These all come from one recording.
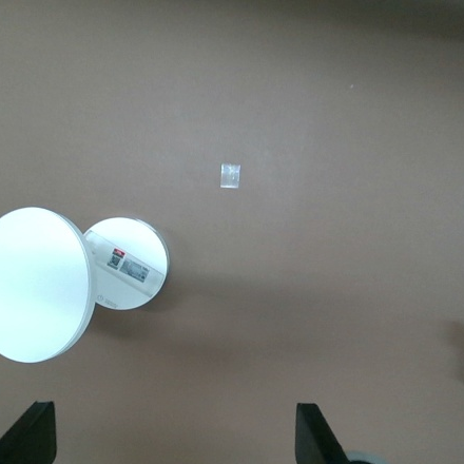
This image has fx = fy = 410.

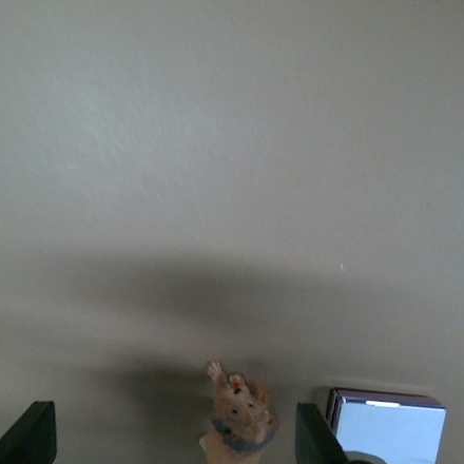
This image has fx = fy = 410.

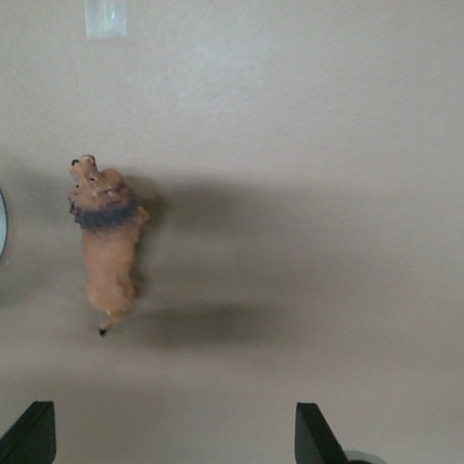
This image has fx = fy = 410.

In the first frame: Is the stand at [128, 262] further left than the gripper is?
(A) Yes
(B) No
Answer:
A
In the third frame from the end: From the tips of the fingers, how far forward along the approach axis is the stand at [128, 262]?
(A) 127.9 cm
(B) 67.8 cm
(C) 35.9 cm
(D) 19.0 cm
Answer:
C
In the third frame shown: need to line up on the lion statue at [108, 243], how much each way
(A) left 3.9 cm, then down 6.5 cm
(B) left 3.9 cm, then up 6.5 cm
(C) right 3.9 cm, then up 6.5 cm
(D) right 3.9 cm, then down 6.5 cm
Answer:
B
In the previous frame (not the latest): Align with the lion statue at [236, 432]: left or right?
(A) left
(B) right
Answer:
B
